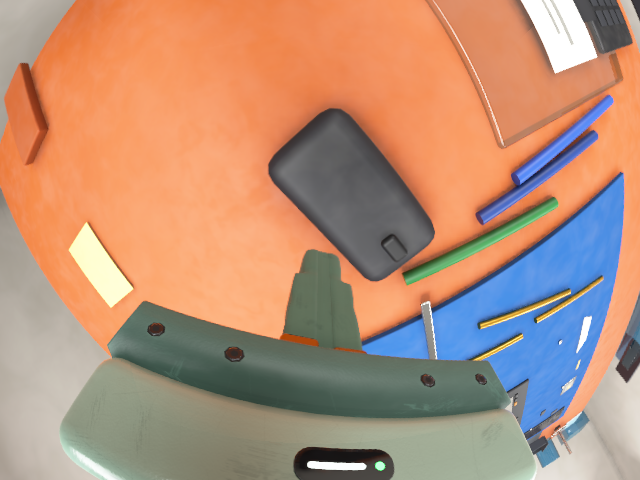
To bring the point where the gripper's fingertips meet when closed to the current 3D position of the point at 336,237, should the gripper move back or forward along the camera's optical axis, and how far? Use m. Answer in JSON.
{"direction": "forward", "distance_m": 0.102}

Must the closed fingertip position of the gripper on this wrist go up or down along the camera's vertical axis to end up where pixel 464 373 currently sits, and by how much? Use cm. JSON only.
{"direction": "down", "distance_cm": 2.5}

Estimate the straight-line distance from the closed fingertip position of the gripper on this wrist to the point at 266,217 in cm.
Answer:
15.2

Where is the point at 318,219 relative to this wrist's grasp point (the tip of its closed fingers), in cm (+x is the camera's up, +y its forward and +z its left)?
(3.5, 9.5, 0.1)

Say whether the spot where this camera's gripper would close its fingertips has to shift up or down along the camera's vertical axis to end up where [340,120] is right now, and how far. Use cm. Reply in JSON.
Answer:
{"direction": "up", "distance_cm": 12.0}

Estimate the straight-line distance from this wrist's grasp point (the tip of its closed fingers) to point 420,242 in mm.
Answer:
147

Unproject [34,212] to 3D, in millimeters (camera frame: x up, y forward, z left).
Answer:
(52, 274, 543)

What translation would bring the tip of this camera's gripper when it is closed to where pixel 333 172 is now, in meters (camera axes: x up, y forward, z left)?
(0.076, 0.075, -0.013)

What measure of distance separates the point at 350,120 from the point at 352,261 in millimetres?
141

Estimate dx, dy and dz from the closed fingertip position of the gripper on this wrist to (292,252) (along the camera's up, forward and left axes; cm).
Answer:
(0.1, 15.1, 3.2)

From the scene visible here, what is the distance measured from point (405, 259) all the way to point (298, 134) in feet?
0.54

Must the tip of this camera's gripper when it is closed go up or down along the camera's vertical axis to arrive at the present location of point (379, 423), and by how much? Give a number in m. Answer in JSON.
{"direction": "down", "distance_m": 0.024}

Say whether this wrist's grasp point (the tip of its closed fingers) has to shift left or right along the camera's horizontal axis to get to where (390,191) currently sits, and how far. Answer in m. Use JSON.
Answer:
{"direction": "right", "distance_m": 0.067}

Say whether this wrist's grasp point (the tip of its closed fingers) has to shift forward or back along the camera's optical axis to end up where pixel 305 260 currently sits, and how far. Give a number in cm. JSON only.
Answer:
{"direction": "back", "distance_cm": 1.8}

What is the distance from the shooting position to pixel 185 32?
197mm

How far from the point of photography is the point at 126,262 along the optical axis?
311 mm

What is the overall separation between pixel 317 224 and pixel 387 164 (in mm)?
89

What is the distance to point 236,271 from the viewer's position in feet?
1.03

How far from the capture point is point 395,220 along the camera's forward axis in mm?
245

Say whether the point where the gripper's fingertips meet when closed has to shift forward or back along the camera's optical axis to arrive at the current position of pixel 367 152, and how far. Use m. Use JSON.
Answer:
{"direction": "forward", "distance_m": 0.070}
